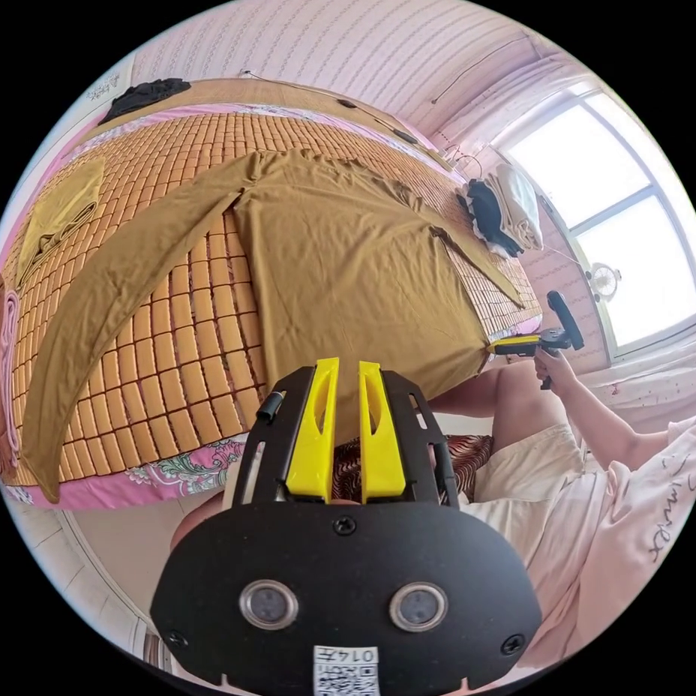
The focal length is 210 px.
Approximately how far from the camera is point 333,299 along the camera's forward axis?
30.0cm

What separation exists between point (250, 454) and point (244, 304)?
0.694ft

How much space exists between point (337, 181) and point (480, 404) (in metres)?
0.721

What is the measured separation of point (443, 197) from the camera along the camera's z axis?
0.691m

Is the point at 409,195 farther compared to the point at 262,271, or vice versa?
the point at 409,195

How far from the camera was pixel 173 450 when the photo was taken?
155 mm

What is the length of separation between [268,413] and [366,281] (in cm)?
29.8

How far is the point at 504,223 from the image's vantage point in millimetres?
575

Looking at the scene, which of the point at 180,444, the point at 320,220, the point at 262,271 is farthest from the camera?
the point at 320,220

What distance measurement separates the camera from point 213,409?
18.7 centimetres

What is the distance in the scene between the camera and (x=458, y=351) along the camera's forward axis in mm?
400

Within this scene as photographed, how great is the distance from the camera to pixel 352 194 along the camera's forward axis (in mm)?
406

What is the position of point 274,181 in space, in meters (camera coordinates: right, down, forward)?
(-0.138, -0.315, 0.313)

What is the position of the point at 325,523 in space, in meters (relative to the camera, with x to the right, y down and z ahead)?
(-0.006, 0.046, 0.043)

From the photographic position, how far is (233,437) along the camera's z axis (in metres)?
0.193

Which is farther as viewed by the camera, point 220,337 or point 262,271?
point 262,271

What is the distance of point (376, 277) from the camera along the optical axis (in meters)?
0.353

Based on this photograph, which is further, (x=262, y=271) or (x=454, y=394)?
(x=454, y=394)

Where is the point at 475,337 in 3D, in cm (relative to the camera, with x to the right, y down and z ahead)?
(29.6, -2.6, 44.1)

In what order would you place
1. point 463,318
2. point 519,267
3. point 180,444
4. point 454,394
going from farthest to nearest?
point 519,267, point 454,394, point 463,318, point 180,444

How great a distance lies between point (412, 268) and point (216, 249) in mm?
354

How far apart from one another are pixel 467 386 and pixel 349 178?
0.669 meters

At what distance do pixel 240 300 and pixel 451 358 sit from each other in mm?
374
